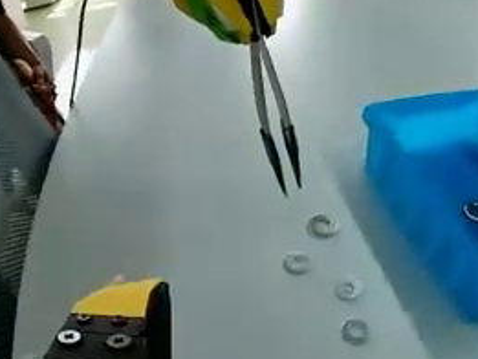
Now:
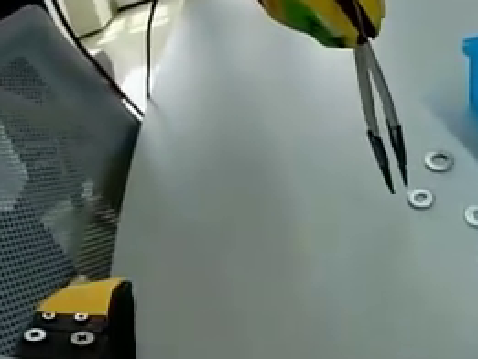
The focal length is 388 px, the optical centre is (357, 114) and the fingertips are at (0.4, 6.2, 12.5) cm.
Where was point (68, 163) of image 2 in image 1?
out of view
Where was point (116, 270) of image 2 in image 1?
[24, 284]
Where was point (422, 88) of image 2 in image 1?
[324, 143]
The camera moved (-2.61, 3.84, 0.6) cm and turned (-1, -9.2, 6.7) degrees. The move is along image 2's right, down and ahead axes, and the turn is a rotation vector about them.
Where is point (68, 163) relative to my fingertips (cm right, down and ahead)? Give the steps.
Match in image 1: out of view, so can't triangulate
Depth by eye ≈ 22.6 cm
Right of the camera ≈ -21.3 cm
Down from the camera ≈ 3.6 cm
Offset = (right, down, depth) − fingertips = (-21.3, 3.6, 22.6) − (0.4, 6.2, 12.5) = (-21.7, -2.6, 10.1) cm
Would the fingertips close on that exact spot? no
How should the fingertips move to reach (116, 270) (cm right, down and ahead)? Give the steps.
Match in image 1: (24, 284)
Lens distortion: too large to triangulate
Depth by eye ≈ 18.4 cm
Right of the camera ≈ -14.3 cm
Down from the camera ≈ 9.2 cm
Offset = (right, down, depth) − fingertips = (-14.3, 9.2, 18.4) − (0.4, 6.2, 12.5) = (-14.7, 3.0, 5.9) cm
Would the fingertips close on that exact spot? no
